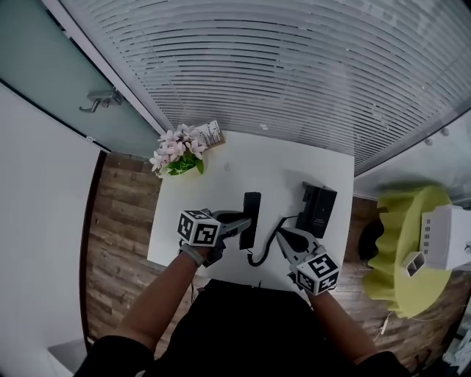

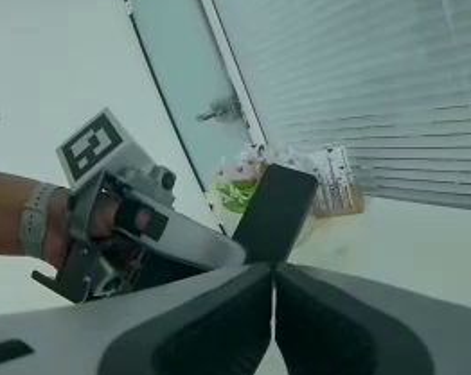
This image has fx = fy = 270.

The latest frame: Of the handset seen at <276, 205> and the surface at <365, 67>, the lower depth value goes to the handset seen at <276, 205>.
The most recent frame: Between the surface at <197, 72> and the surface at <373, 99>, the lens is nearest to the surface at <373, 99>.
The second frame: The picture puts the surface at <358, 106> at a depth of 18 in.
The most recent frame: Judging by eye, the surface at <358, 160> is 21 in from the camera.
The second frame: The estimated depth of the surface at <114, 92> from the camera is 55 in.
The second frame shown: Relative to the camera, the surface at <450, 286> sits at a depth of 11 in.
